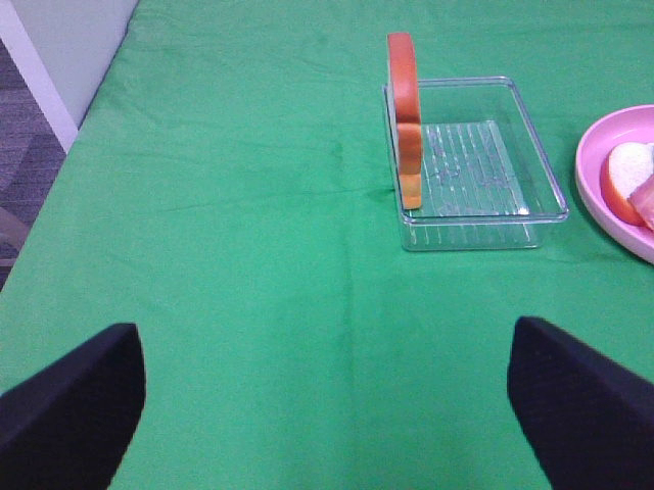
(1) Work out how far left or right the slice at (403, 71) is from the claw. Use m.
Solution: 0.066 m right
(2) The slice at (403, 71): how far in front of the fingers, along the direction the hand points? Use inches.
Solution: 12.3 in
